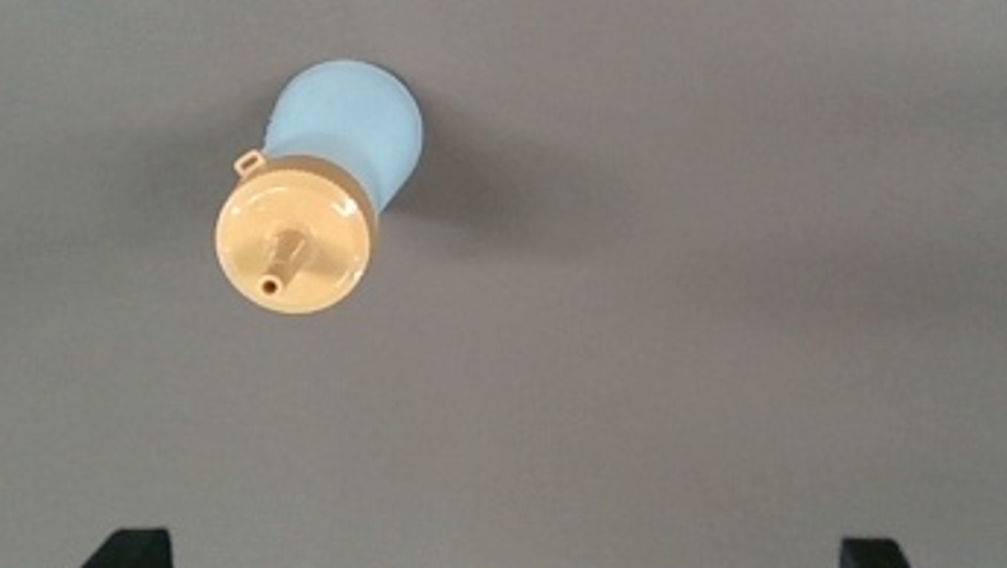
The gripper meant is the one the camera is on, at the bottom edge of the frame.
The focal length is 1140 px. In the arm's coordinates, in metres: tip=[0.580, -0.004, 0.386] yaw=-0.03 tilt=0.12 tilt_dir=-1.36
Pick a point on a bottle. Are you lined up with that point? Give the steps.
Bottle: pixel (314, 206)
Where the gripper would land: (534, 85)
Error right in the picture ~ -0.075 m
Error up in the picture ~ -0.012 m
Picture right, in the arm's axes = (cos(yaw), sin(yaw)) = (cos(-0.03), sin(-0.03)) = (1.000, -0.030)
Picture up, in the arm's axes = (-sin(yaw), cos(yaw)) = (0.030, 1.000)
Move = error right * picture right + error up * picture up = -0.075 * (1.000, -0.030) + (-0.012) * (0.030, 1.000) = (-0.075, -0.010) m
Target = tip + move = (0.580, -0.004) + (-0.075, -0.010) = (0.505, -0.014) m
Length of the move = sqrt((-0.075)**2 + (-0.010)**2) = 0.076 m
Lined up (within 0.02 m)? 0.076 >= 0.02, so no
